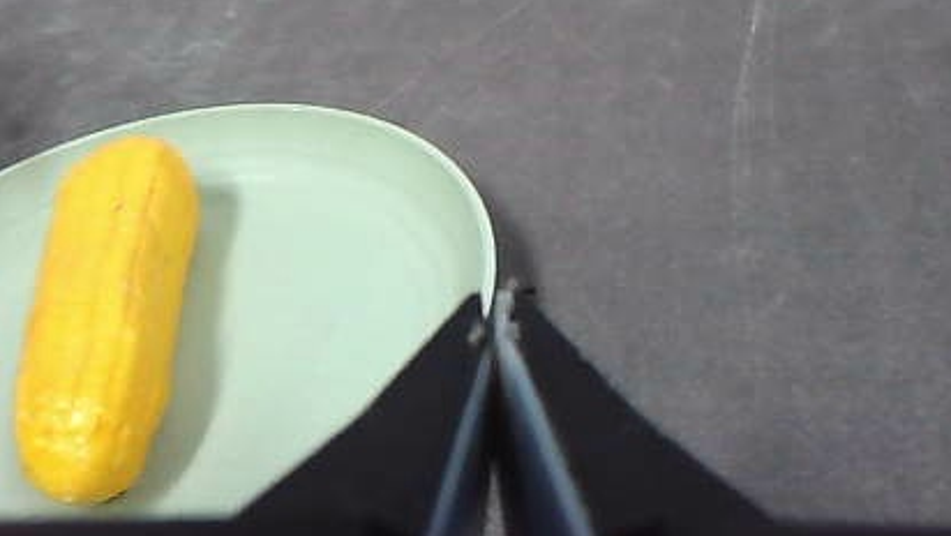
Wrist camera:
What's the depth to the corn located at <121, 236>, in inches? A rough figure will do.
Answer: Approximately 12 in
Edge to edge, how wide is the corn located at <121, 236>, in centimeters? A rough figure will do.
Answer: Approximately 4 cm
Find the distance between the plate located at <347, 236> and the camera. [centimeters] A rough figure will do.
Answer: Approximately 34 cm
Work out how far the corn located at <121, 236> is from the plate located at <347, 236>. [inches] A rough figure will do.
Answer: Approximately 3 in
